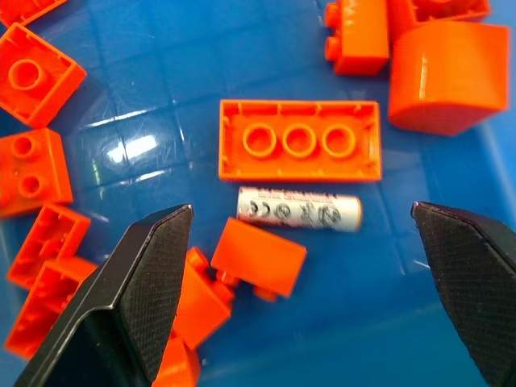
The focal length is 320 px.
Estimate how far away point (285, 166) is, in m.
0.126
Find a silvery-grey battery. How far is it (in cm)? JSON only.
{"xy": [298, 209], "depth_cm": 12.1}
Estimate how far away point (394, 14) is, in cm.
12.7
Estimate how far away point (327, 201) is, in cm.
12.2
